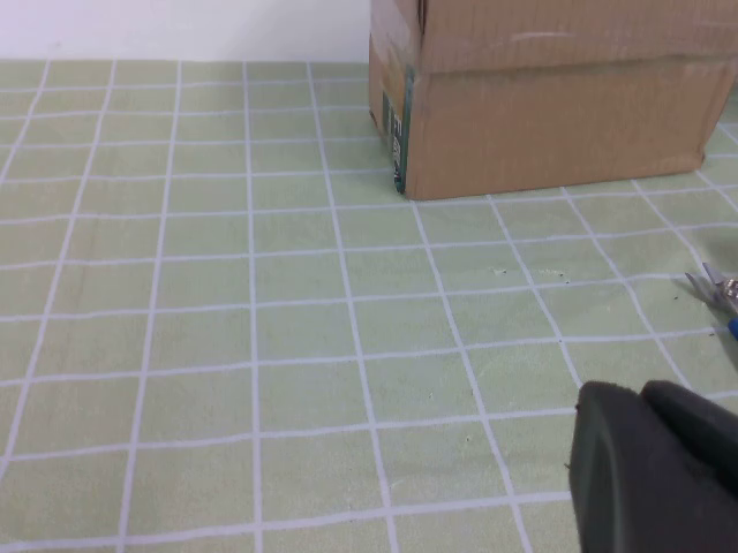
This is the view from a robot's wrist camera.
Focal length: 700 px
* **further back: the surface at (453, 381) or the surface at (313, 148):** the surface at (313, 148)
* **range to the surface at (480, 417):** 11.8 inches
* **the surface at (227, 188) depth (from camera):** 16.7 inches
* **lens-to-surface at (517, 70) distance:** 14.8 inches
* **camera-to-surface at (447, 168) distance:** 16.2 inches
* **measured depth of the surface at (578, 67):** 15.1 inches
